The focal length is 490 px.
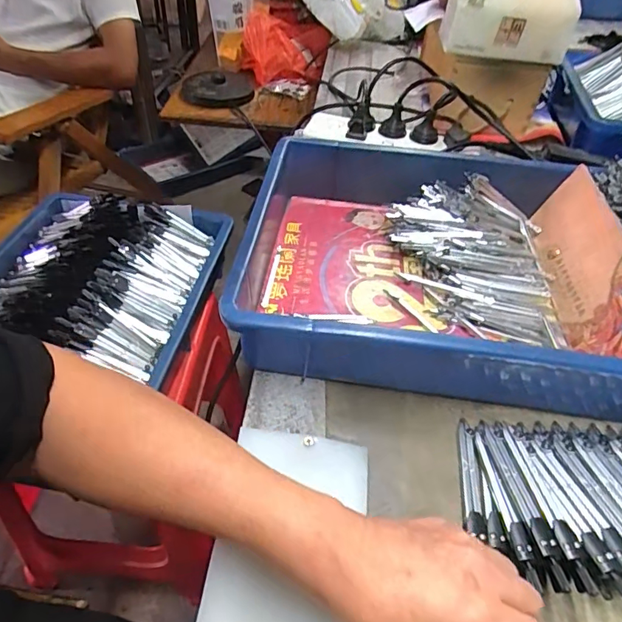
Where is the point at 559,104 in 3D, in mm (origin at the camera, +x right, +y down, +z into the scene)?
(373, -309, 759)

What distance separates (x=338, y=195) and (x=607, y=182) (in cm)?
26.4

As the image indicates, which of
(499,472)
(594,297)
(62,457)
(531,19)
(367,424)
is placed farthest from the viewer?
(531,19)

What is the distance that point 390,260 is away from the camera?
502 mm

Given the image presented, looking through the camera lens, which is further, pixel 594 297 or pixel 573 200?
pixel 573 200

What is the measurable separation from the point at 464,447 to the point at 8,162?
1.077 m

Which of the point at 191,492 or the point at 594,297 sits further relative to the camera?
the point at 594,297

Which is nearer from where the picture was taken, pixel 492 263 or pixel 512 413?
pixel 512 413

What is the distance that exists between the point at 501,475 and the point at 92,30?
1154 mm

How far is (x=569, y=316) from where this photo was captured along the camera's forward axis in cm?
44.5

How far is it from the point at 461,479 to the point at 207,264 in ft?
1.433

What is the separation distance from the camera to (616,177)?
0.478m

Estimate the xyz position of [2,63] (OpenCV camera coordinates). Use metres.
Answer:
(-0.609, -0.485, 0.949)

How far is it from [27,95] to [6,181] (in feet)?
0.606

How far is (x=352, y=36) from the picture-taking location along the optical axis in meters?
0.884

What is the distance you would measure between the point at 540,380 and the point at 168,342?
384 millimetres

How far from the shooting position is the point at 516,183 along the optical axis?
521 mm

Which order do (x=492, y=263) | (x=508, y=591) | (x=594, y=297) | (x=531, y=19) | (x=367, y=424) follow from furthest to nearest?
(x=531, y=19), (x=492, y=263), (x=594, y=297), (x=367, y=424), (x=508, y=591)

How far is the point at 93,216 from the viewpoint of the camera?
0.655 m

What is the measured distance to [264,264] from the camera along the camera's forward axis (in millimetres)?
484

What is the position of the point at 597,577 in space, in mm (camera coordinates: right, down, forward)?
(165, 154, 283)

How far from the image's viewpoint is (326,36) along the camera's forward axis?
104.7cm

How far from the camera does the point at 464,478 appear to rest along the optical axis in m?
0.344
